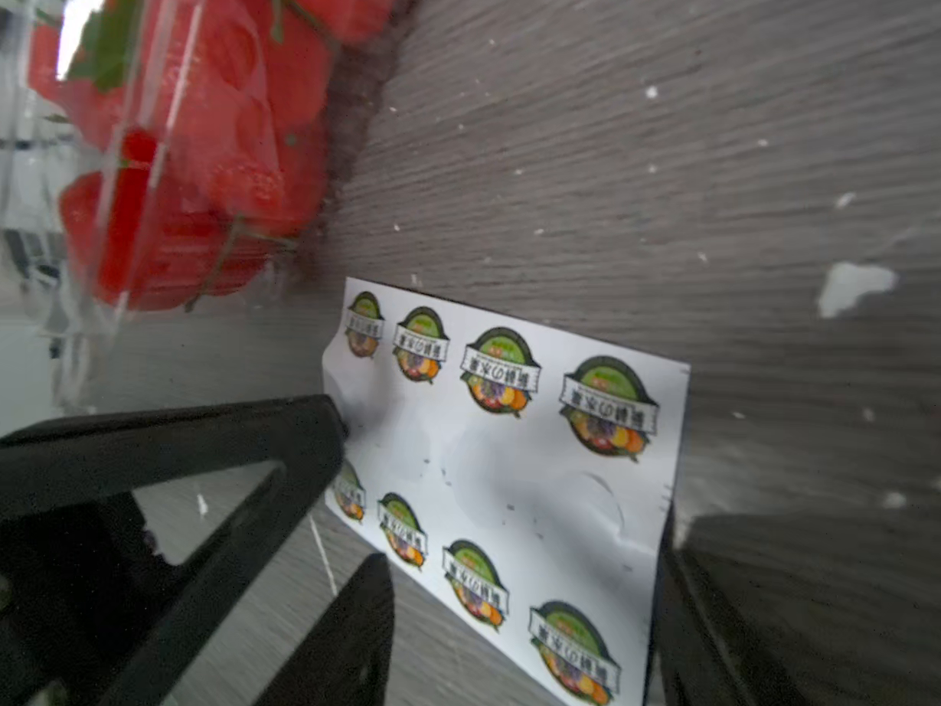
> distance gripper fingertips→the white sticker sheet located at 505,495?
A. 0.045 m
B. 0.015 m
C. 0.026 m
C. 0.026 m
